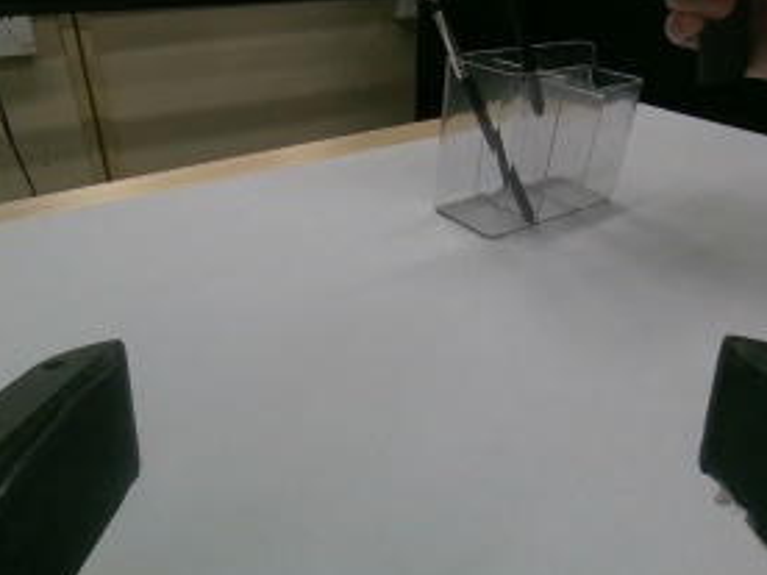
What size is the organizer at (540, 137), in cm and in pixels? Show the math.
Actual span ≈ 12.3 cm
Edge pixels: (539, 45), (539, 223)
Span in pixels = 223 − 45 = 178 px
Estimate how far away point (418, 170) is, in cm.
48.3
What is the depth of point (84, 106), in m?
1.346
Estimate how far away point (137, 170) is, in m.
1.488
